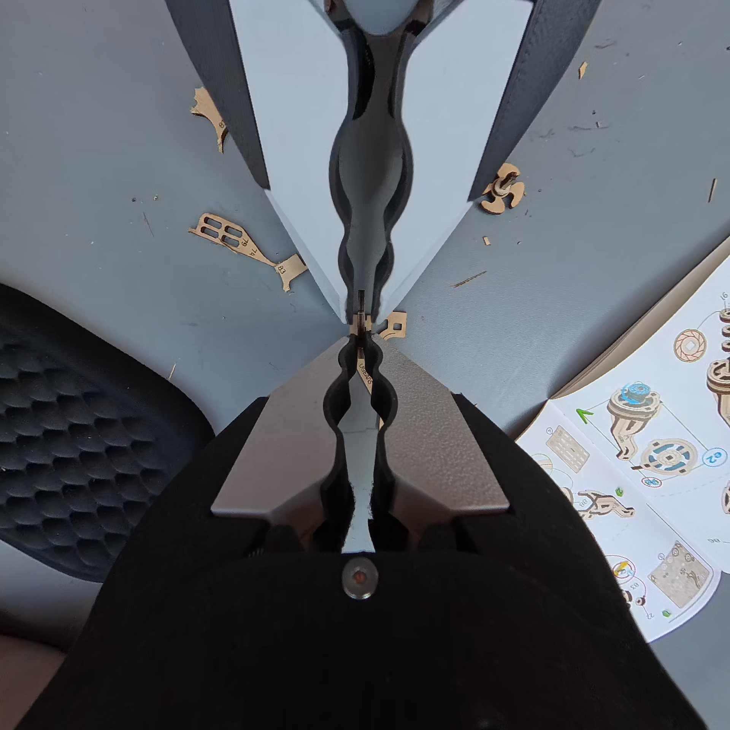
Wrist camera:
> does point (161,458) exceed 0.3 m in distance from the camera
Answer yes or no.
No.
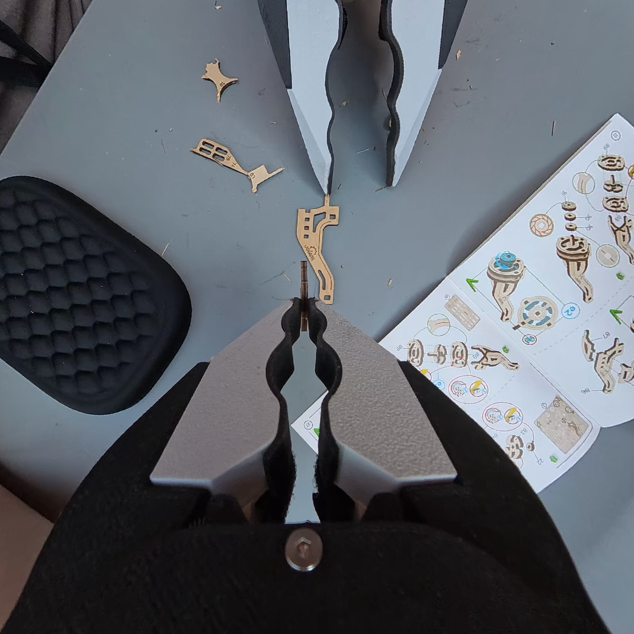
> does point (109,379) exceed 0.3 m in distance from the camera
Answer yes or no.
No.
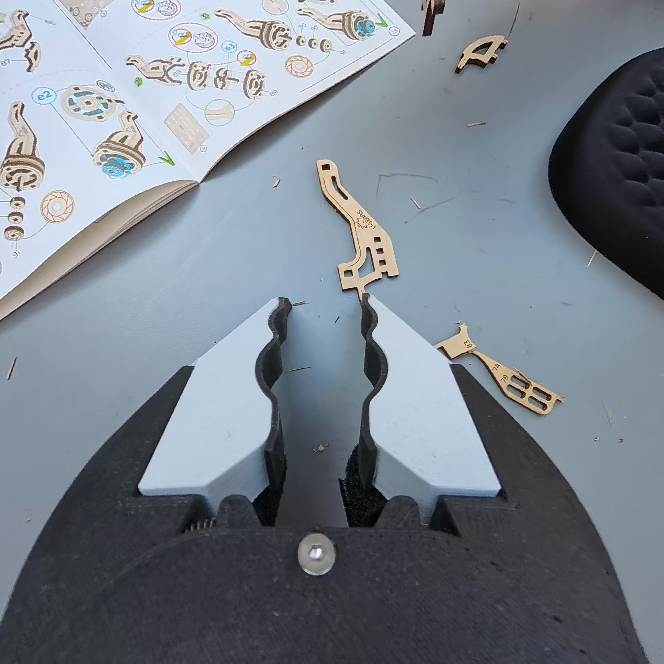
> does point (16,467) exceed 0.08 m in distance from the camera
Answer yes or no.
Yes.
